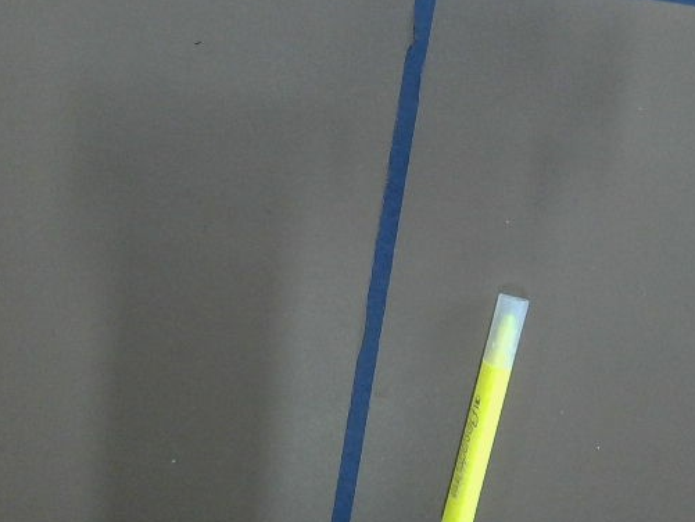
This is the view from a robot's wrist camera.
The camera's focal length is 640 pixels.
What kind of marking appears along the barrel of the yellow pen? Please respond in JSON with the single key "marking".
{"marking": "dark lettering"}

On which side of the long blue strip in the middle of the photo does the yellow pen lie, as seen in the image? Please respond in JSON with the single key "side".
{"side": "right"}

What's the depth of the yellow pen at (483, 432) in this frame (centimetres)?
33.5

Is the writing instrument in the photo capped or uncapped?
It is capped.

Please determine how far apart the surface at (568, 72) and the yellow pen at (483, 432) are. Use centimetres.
18.8

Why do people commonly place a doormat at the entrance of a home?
A doormat allows people to wipe dirt and moisture from their shoes before entering.

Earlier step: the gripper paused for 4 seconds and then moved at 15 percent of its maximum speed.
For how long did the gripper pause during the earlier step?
4 seconds

